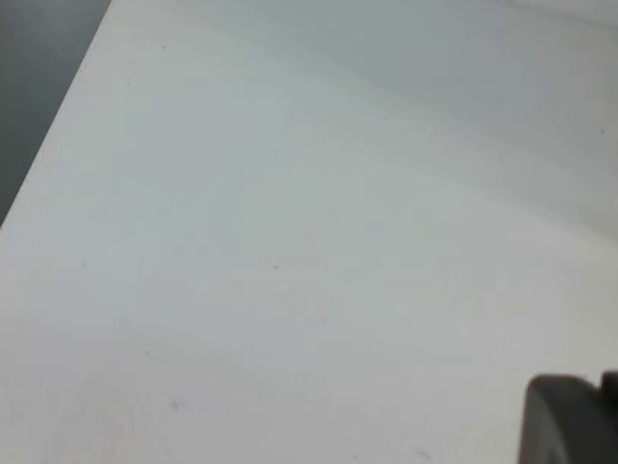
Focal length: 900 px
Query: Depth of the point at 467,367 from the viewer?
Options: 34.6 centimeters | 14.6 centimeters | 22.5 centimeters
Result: 34.6 centimeters
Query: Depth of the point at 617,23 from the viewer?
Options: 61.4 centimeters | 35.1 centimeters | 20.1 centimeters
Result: 61.4 centimeters
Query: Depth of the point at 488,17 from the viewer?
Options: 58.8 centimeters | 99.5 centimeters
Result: 58.8 centimeters
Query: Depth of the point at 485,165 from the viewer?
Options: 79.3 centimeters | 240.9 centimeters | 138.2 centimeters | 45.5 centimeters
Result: 45.5 centimeters
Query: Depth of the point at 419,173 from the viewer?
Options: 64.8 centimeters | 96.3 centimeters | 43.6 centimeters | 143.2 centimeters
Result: 43.6 centimeters
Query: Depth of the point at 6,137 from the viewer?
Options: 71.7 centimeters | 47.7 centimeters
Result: 71.7 centimeters
